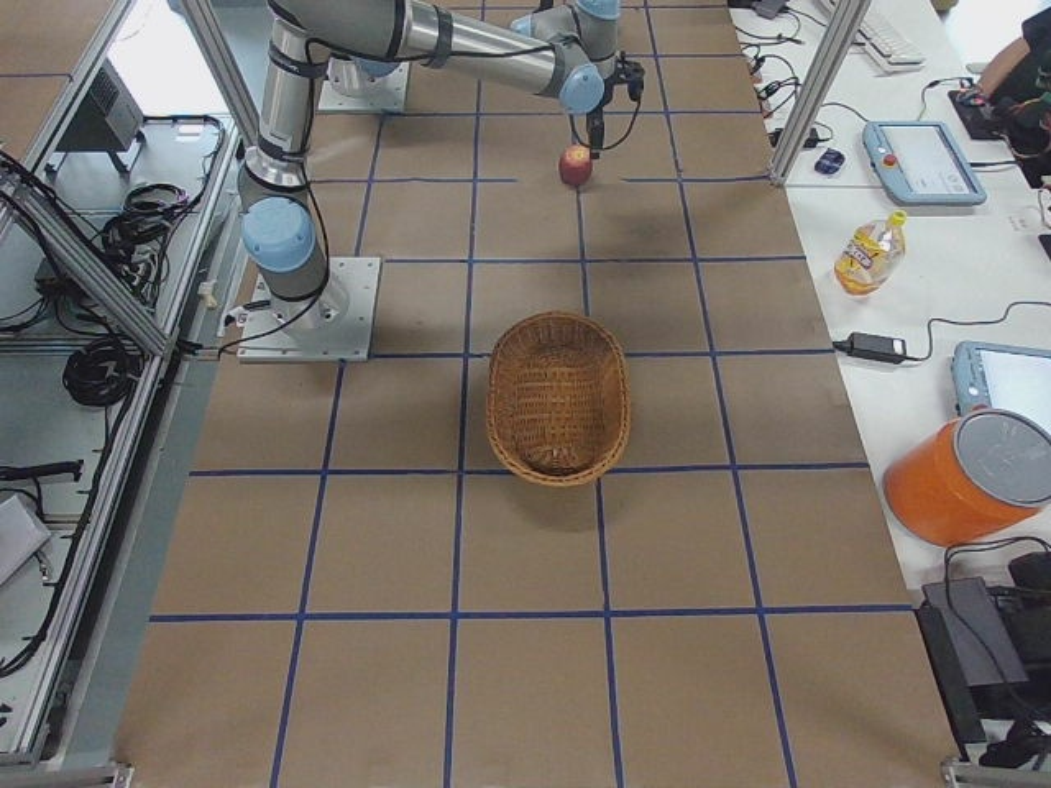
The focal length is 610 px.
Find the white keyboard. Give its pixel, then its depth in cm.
(892, 58), 170.9 cm
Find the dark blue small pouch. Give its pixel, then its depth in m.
(828, 164), 1.517 m
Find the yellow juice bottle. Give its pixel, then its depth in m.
(876, 248), 1.248 m
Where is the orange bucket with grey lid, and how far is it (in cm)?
(968, 478), 91.9 cm
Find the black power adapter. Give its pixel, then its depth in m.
(884, 348), 1.254 m
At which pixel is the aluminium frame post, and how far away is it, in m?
(831, 59), 1.139 m
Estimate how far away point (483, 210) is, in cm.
136.6
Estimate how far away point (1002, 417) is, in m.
0.962
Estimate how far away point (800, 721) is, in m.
0.866
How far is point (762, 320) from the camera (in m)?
1.216
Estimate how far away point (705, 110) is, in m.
1.537
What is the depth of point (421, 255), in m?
1.307
